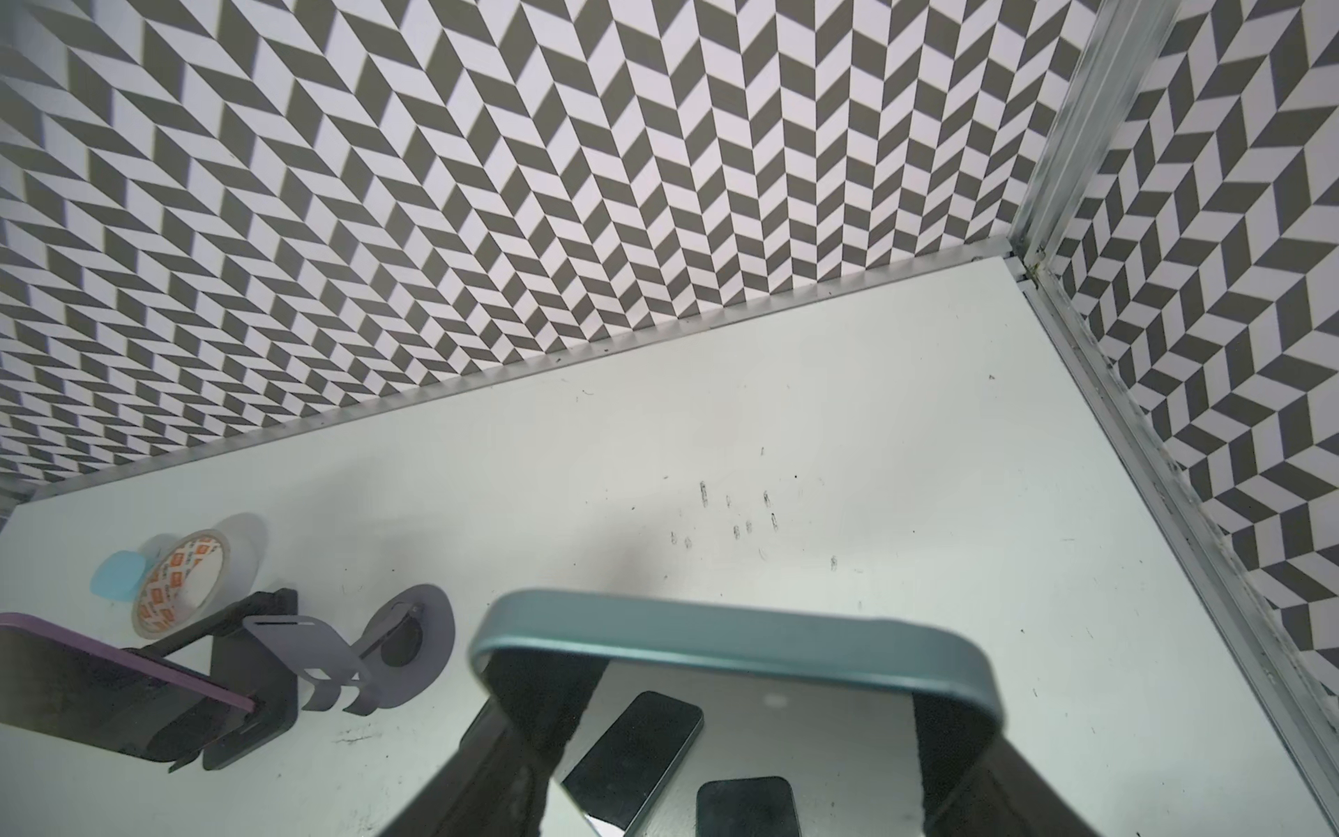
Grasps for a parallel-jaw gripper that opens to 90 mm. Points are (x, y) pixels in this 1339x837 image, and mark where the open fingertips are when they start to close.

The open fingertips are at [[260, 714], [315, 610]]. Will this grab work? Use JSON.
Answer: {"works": true}

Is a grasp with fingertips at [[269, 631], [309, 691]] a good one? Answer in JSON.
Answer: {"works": false, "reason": "slips"}

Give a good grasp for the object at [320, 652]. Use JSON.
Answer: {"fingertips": [[285, 700], [315, 601]]}

